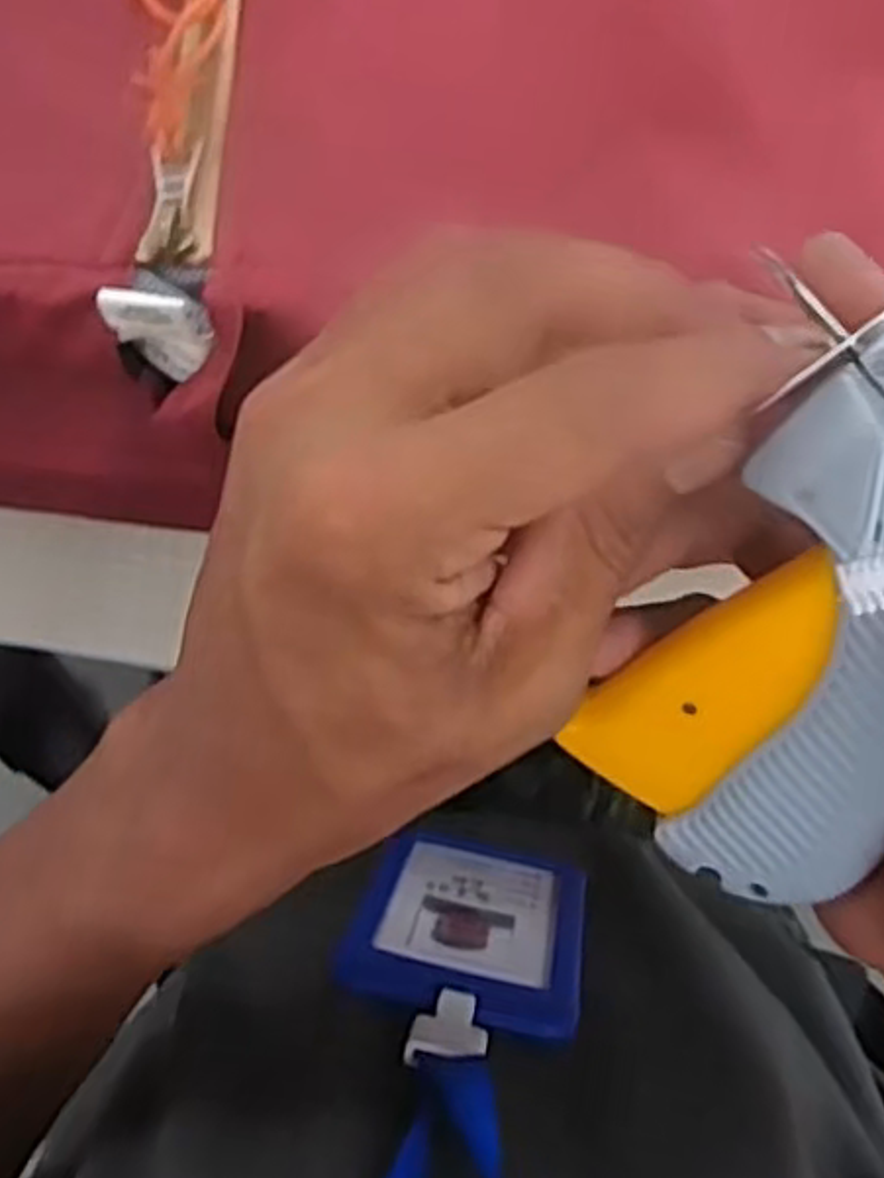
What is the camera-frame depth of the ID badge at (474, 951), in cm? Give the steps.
Opposite edges: (344, 935), (580, 984)
Physical size parallel to the image plane: about 7.5 cm
Size in pixels = sqrt((580 - 344)^2 + (984 - 935)^2) = 241 px
Focal length: about 1190 px
Distance = focal length * physical size / size in pixels = 1190 * 7.5 / 241 = 37.0 cm
